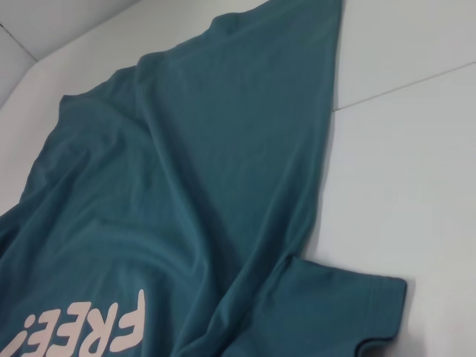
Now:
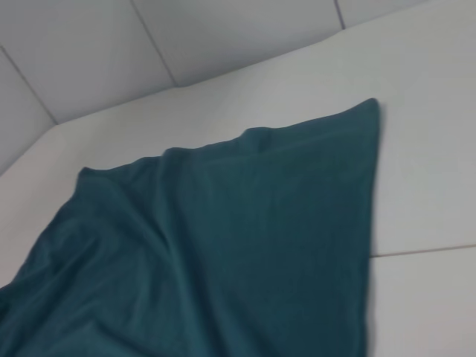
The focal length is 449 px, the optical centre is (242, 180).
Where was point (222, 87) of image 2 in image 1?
out of view
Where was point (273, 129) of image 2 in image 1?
[241, 12]
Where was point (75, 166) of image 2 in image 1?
[56, 97]
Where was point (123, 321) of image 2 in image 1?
[123, 212]
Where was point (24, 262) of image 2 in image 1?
[24, 188]
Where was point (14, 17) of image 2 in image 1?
out of view
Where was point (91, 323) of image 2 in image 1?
[93, 220]
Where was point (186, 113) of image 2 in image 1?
[155, 21]
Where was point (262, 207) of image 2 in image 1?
[238, 86]
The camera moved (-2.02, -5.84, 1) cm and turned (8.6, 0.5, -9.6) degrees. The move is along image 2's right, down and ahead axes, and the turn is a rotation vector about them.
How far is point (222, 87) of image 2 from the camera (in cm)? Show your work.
In image 1: out of view, so can't triangulate
Depth ≈ 87.9 cm
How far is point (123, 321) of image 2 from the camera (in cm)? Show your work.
In image 1: (123, 212)
Lens distortion: small
Corrected for the turn = (123, 212) rotated by (-8.6, -0.5, 9.6) degrees = (107, 260)
Disparity in y = 260 - 321 = -61 px
Pixels from centre = 260 - 180 = 80 px
Depth = (focal length × move down - pixels from centre × move ahead) / disparity = (449 × (-5.84) - 80 × 1) / (-61) = (-2622.16 - 80) / (-61) = -2702.16 / (-61) = 44.3 cm
